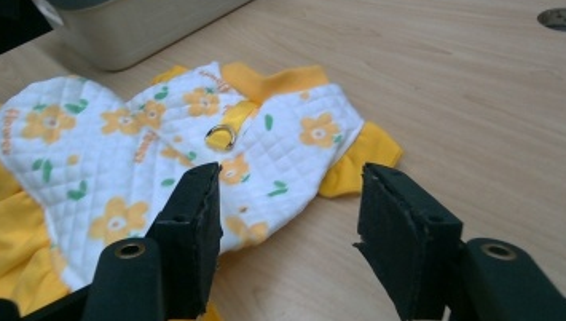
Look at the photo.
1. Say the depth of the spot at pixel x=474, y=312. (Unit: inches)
2.6 in
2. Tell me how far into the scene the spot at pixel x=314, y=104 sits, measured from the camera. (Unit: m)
0.249 m
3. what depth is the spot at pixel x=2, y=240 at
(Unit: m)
0.193 m
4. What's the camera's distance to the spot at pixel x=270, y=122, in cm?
24.4 cm
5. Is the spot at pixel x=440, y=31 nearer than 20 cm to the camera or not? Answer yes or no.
no
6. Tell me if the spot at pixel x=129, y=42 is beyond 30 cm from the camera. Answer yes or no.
yes
